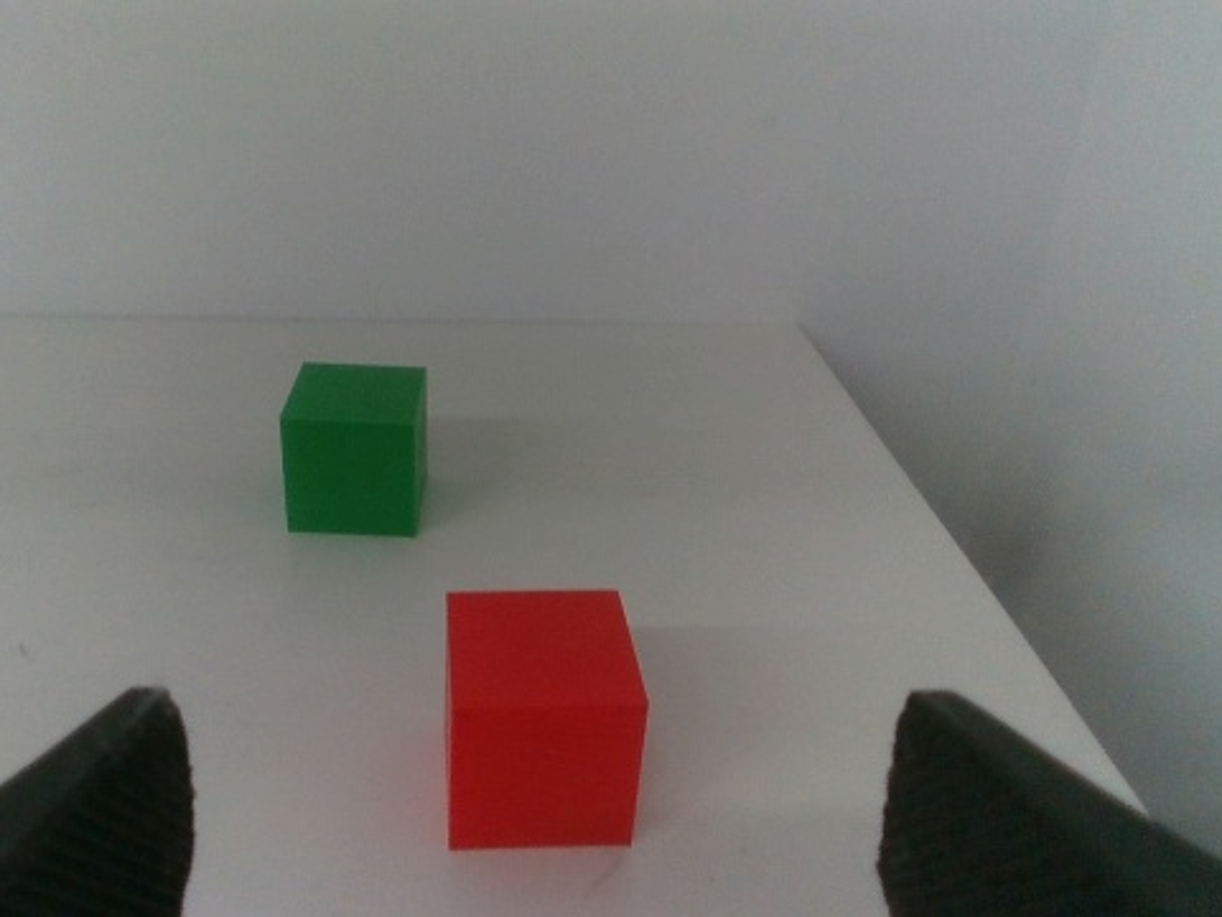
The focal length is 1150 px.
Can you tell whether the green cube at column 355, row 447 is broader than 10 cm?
no

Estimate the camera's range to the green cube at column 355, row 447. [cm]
42.8

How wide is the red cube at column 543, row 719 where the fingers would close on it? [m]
0.050

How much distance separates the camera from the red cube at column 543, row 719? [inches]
11.3

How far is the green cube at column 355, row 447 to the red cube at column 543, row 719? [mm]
169

